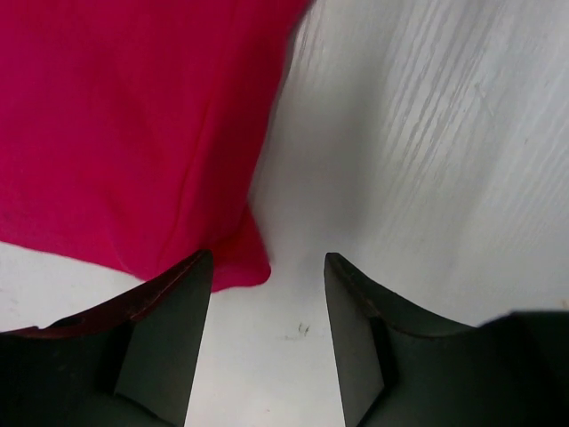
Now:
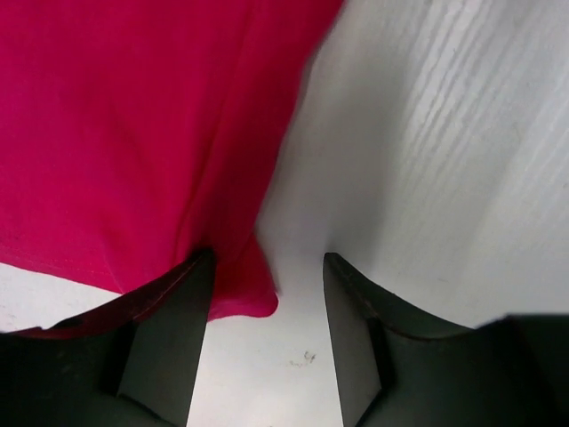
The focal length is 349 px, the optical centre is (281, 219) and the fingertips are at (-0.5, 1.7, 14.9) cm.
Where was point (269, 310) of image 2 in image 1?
[263, 279]
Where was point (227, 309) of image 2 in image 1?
[222, 282]
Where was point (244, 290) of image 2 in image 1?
[239, 262]
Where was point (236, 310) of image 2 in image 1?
[231, 282]
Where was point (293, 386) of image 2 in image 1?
[288, 363]
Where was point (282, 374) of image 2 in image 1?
[277, 350]
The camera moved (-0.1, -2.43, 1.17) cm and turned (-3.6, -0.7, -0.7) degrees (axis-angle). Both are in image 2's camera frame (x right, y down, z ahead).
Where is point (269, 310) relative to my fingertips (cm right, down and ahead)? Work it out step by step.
Match in image 1: (263, 279)
Lens distortion: small
Without the rotation = (263, 279) rotated by (3.6, 0.7, 0.7) degrees = (267, 256)
Parallax in y = 256 - 310 = -54 px
Pixels from centre = 256 - 219 = 37 px
Depth = (focal length · move down - pixels from centre · move ahead) / parallax = (349 · (-2.43) - 37 · 1.17) / (-54) = (-848.07 - 43.29) / (-54) = -891.36 / (-54) = 16.5 cm
Right of the camera = (x - centre x) · depth / focal length = (269 - 281) · 16.5 / 349 = -0.6 cm
Down from the camera = (y - centre y) · depth / focal length = (310 - 219) · 16.5 / 349 = 4.3 cm
From the fingertips = (right, down, depth) - fingertips = (-0.6, 4.3, 16.5) - (-0.5, 1.7, 14.9) = (-0.1, 2.6, 1.6) cm
Between the fingers? no
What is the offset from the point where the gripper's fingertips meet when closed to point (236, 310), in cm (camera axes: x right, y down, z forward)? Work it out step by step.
Match in image 1: (231, 282)
Lens distortion: small
Without the rotation = (231, 282) rotated by (3.6, 0.7, 0.7) degrees = (235, 259)
Parallax in y = 259 - 310 = -51 px
Pixels from centre = 259 - 219 = 40 px
Depth = (focal length · move down - pixels from centre · move ahead) / parallax = (349 · (-2.43) - 40 · 1.17) / (-51) = (-848.07 - 46.8) / (-51) = -894.87 / (-51) = 17.5 cm
Right of the camera = (x - centre x) · depth / focal length = (236 - 281) · 17.5 / 349 = -2.3 cm
Down from the camera = (y - centre y) · depth / focal length = (310 - 219) · 17.5 / 349 = 4.6 cm
From the fingertips = (right, down, depth) - fingertips = (-2.3, 4.6, 17.5) - (-0.5, 1.7, 14.9) = (-1.8, 2.9, 2.6) cm
Between the fingers? no
